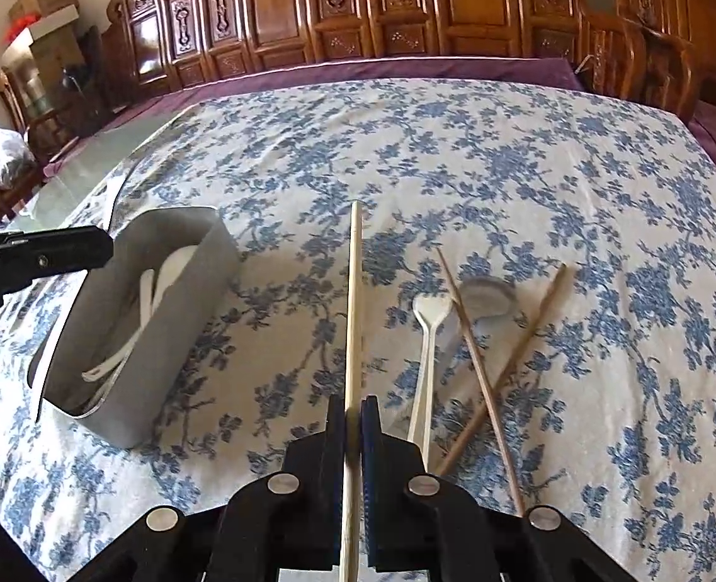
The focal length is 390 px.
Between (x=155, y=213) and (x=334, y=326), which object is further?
(x=155, y=213)

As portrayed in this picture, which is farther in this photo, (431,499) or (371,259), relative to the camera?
(371,259)

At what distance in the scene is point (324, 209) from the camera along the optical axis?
376 mm

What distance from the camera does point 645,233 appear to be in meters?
0.288

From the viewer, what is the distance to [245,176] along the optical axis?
0.447m

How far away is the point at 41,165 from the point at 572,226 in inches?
78.63

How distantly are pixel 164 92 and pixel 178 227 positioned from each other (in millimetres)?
1600

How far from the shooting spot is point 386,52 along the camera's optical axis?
1.128 metres

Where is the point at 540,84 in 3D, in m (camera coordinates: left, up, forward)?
(-0.464, 0.533, 0.809)

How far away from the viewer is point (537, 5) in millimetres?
857

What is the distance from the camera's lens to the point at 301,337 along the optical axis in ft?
0.905

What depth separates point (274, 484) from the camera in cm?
7.6

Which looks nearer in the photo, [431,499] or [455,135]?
[431,499]

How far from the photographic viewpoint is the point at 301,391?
246mm

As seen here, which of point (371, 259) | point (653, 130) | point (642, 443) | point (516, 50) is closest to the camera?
point (642, 443)

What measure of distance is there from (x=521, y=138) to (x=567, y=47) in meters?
0.879

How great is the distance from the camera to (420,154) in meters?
0.420

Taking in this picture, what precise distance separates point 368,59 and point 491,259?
1.161m

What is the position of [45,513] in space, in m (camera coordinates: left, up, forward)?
(0.253, -0.174, 0.196)

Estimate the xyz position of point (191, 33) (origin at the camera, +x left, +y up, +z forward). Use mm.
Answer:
(693, 1108, 1270)

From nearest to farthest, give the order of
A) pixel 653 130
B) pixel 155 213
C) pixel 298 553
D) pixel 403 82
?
pixel 298 553 < pixel 155 213 < pixel 653 130 < pixel 403 82

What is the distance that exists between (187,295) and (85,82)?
1899 millimetres

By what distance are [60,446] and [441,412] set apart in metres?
0.309
